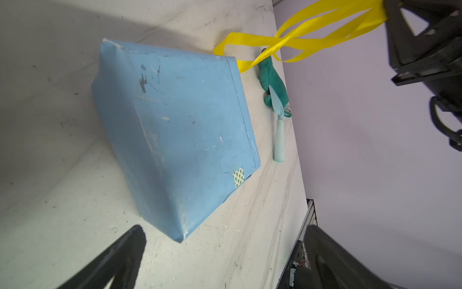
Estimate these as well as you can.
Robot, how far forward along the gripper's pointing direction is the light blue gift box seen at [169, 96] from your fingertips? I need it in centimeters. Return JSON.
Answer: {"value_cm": 5.9}
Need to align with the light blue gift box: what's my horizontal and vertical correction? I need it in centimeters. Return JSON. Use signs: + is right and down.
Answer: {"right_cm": -4.3, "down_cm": -6.2}
